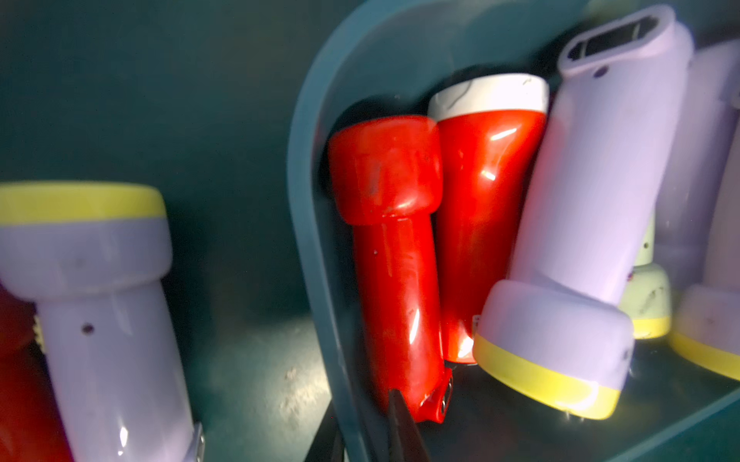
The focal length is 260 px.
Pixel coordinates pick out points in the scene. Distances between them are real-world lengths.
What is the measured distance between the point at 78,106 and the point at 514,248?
19.3cm

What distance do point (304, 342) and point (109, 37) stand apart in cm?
15.3

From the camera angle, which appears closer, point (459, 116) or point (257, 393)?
point (459, 116)

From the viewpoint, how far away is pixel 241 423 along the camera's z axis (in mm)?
136

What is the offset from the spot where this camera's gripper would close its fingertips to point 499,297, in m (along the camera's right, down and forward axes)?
(0.053, -0.029, 0.008)

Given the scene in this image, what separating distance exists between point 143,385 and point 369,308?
0.287 ft

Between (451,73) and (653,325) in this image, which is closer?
(451,73)

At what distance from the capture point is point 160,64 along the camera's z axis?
0.112 metres

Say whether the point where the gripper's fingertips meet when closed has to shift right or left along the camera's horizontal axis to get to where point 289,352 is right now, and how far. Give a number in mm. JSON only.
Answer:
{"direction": "left", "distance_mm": 41}

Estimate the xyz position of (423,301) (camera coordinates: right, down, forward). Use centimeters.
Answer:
(2.3, 2.3, 10.4)

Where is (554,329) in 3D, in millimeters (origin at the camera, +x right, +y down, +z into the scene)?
(65, 29, 89)

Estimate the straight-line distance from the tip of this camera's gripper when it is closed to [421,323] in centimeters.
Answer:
3.0

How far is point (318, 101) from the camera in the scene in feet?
0.220

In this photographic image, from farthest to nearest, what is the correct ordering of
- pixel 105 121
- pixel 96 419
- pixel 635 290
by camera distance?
1. pixel 635 290
2. pixel 105 121
3. pixel 96 419

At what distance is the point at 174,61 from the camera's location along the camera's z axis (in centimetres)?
11.3

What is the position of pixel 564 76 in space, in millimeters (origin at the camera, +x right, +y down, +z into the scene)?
(81, -63, 106)

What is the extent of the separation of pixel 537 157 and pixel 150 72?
17.0 cm

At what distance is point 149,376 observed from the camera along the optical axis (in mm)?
97

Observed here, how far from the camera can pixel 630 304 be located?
13.5 cm

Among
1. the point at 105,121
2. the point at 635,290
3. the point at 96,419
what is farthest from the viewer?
the point at 635,290

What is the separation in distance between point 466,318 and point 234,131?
0.434 ft

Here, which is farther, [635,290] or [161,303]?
[635,290]

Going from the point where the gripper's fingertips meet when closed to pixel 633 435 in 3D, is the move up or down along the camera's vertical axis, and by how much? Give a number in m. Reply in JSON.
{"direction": "down", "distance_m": 0.034}

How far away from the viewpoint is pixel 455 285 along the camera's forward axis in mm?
115

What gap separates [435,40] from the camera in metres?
0.090

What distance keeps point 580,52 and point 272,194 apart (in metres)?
0.142

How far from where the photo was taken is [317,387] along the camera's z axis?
0.142 m
